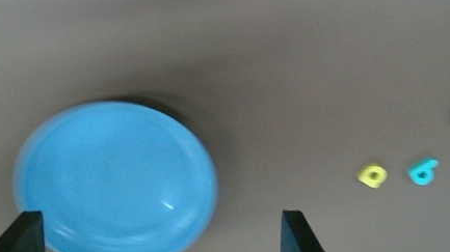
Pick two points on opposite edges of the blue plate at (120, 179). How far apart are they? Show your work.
Real size ≈ 20.0 cm
Opposite edges: (15, 185), (215, 185)
Size in pixels = 215 − 15 = 200 px
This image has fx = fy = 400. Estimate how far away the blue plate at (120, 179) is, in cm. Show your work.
Distance from the camera = focal length × real size / size in pixels = 400 × 20.0 / 200 = 40.0 cm
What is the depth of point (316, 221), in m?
0.464
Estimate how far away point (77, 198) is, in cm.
42.9
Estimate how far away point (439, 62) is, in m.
0.414
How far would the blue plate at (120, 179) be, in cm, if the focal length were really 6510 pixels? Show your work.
Distance from the camera = focal length × real size / size in pixels = 6510 × 20.0 / 200 = 651.0 cm
